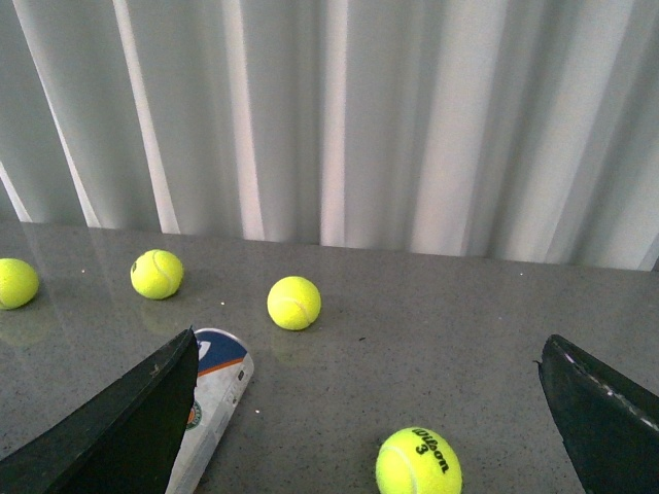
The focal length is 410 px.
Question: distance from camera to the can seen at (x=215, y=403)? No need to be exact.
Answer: ~0.36 metres.

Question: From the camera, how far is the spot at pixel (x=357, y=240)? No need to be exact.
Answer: ~0.72 metres.

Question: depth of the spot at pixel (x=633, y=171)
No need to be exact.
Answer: ~0.62 metres.

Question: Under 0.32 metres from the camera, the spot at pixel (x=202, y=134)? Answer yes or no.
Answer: No.

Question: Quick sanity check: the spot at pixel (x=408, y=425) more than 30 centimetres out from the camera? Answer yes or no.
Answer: Yes.

